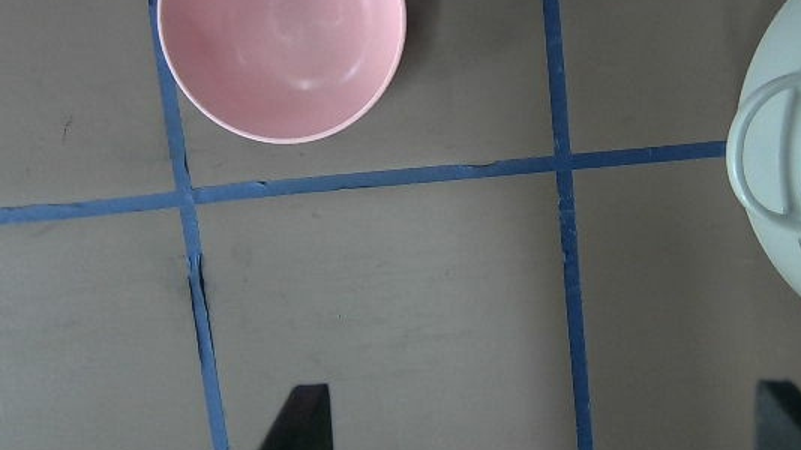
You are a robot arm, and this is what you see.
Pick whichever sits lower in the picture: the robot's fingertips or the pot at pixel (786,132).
the robot's fingertips
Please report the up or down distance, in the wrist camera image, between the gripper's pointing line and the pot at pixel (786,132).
up: 4.8 centimetres
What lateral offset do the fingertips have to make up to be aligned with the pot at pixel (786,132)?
right: 12.9 centimetres
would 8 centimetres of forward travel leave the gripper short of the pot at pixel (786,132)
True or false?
true
